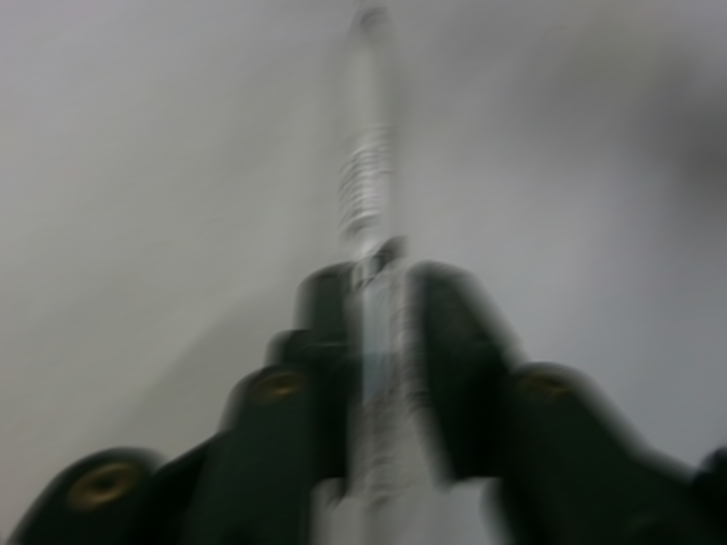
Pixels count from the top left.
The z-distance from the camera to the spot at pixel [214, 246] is 5.3 inches.
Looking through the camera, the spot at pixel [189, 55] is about 6.5 inches away.
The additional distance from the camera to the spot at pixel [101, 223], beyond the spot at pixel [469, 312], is 1.9 inches.
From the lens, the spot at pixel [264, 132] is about 6.1 inches away.
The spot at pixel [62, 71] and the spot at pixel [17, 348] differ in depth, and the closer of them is the spot at pixel [17, 348].
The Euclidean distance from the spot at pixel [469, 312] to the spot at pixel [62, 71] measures 6.0 inches.
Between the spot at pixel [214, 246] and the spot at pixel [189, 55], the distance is 3.0 inches.
